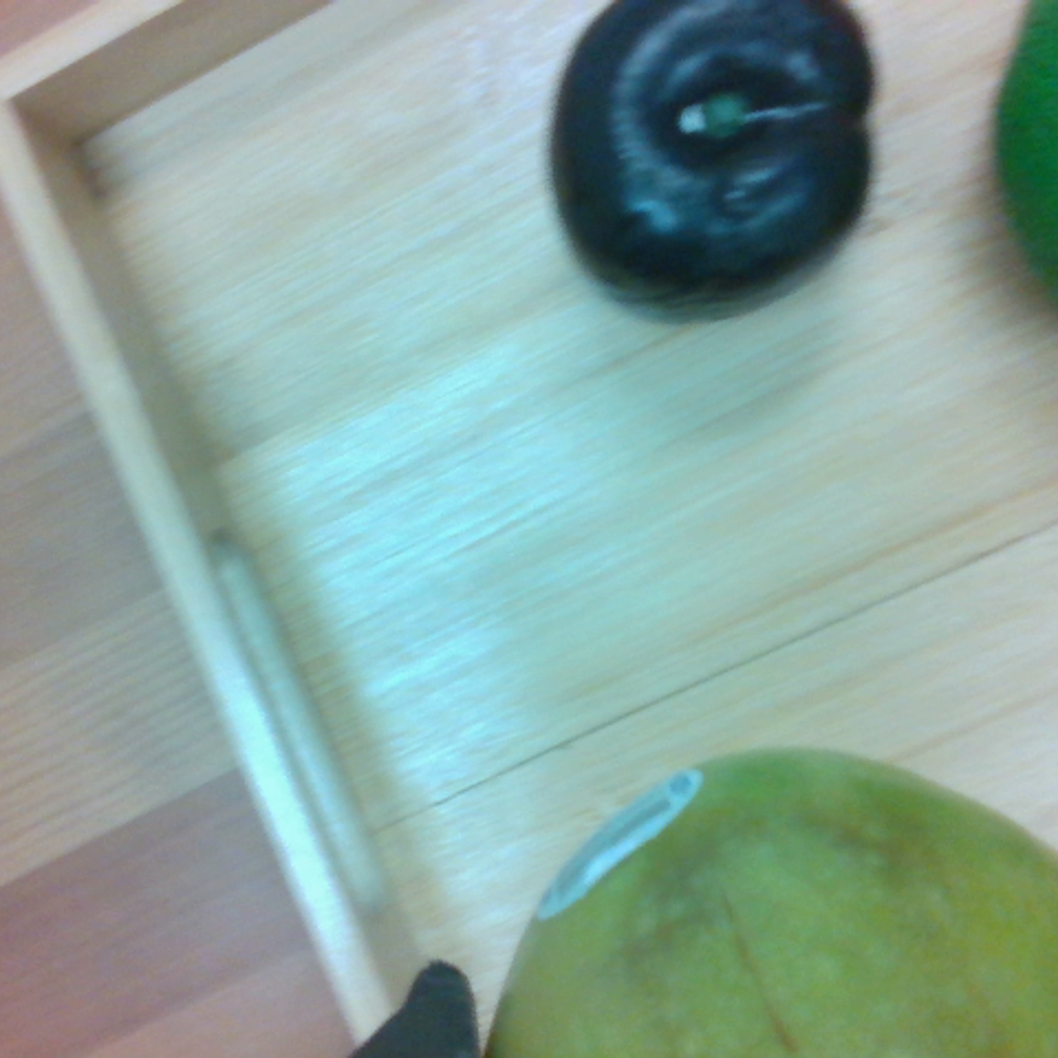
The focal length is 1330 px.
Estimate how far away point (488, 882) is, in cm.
26.9
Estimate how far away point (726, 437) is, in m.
0.265
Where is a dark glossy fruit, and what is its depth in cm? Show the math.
Position in the image: (713, 159)
Endpoints: (552, 154), (869, 154)
Span in the image = 869 − 552 = 317 px
True span ≈ 5.3 cm
Depth = focal length × true span ÷ span in the image = 1330 × 5.3 ÷ 317 = 22.2 cm
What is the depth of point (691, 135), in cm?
22.3
